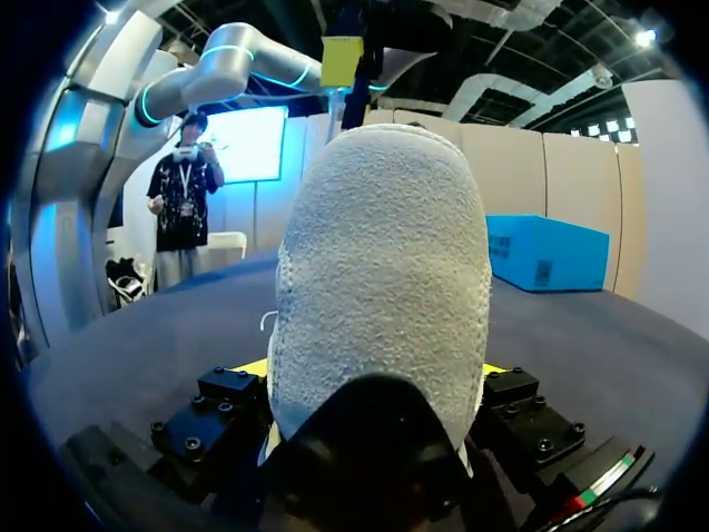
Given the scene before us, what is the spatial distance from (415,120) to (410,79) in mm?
3274

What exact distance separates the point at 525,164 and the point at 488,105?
3687 mm

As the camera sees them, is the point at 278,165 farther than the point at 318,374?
Yes

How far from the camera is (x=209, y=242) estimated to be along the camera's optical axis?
161.0 cm

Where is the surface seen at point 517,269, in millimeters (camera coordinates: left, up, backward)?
(-314, -6, -376)

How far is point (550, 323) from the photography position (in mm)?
209

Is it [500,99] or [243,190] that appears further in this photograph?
[500,99]

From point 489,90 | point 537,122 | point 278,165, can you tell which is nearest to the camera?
point 278,165

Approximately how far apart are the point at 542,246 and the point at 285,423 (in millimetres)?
456

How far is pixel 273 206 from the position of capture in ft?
5.68

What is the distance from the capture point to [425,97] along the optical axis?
13.241 feet

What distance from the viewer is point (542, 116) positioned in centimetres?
313.5

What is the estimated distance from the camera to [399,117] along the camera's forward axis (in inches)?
66.81

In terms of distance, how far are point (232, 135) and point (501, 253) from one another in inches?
79.96

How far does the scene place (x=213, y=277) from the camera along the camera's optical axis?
1.280 feet

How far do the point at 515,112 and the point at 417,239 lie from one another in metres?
6.09

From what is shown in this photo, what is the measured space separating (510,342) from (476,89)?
5.15 meters

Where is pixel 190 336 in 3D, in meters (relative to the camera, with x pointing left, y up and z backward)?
(0.158, -0.065, -0.177)

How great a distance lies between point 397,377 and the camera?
0.05m

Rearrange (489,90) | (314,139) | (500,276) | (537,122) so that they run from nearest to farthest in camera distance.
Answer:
(500,276), (314,139), (489,90), (537,122)

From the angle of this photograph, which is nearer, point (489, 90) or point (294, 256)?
point (294, 256)

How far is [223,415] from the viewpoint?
0.05 meters

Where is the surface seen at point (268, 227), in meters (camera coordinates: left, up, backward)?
(0.678, 0.304, -1.749)
